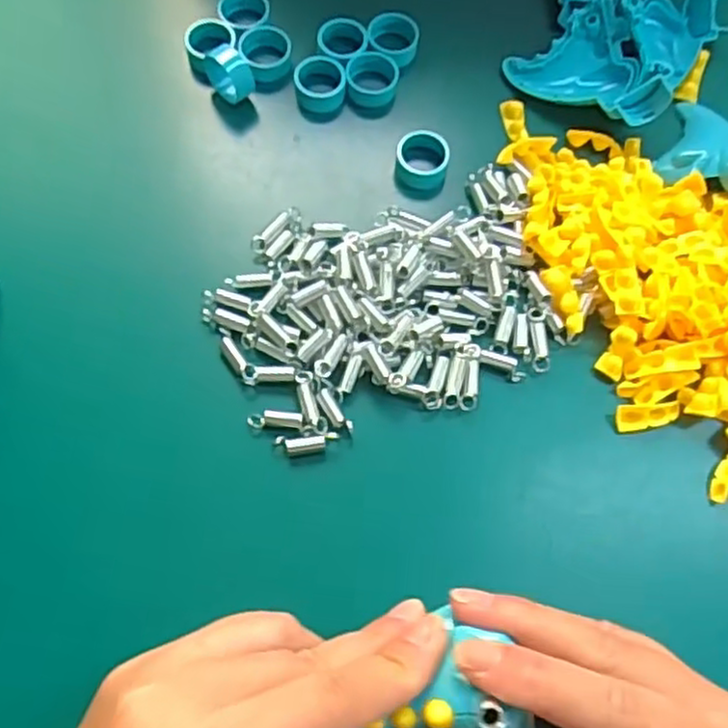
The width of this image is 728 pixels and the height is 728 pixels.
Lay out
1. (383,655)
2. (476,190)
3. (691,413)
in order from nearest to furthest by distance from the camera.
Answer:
(383,655) < (691,413) < (476,190)

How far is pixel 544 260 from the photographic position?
325mm

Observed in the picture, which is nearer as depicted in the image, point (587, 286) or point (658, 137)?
point (587, 286)

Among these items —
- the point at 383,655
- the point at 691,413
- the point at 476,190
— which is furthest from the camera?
the point at 476,190

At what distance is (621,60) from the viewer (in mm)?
368

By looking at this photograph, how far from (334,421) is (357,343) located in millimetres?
34

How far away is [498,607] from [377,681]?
46mm

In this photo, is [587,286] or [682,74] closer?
[587,286]

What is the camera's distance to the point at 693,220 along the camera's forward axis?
0.333m

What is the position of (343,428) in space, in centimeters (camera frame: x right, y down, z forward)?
(-0.8, 2.7, 30.1)

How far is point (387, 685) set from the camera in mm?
205

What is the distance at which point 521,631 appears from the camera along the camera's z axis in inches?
8.72

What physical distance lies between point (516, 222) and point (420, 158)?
0.059 m

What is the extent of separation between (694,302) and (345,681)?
206 millimetres

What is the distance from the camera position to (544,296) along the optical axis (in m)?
0.318

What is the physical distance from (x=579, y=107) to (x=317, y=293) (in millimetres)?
167

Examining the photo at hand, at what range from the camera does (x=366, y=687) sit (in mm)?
202

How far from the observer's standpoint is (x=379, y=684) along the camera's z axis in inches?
8.05

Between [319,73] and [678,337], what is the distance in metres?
0.212

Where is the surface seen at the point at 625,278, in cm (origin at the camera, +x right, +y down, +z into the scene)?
(11.1, -3.7, 31.2)

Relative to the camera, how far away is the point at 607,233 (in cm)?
31.9

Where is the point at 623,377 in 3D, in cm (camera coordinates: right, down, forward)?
(11.2, 0.6, 31.6)
